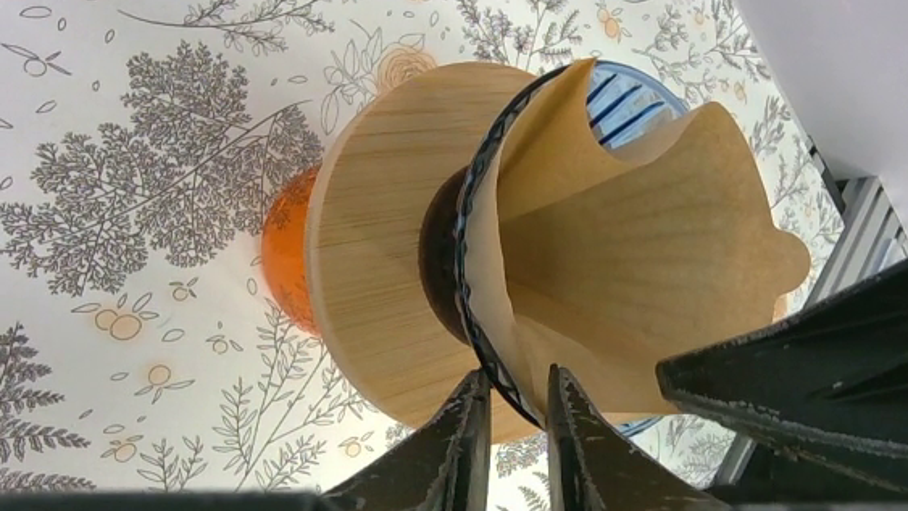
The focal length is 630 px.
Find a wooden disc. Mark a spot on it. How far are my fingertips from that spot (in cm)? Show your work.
Where the fingertips would meet: at (517, 383), depth ≈ 14.9 cm
Wooden disc: at (416, 136), depth ≈ 18.1 cm
Ahead = object depth − fingertip depth = 18.1 − 14.9 = 3.2 cm
Right of the fingertips ≈ -2.9 cm
Down from the fingertips ≈ -6.7 cm
Total distance = √(ahead² + right² + down²) = √(3.2² + (-2.9)² + (-6.7)²) = 8.0 cm
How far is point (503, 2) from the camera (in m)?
0.365
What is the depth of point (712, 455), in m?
0.492
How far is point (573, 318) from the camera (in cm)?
17.9
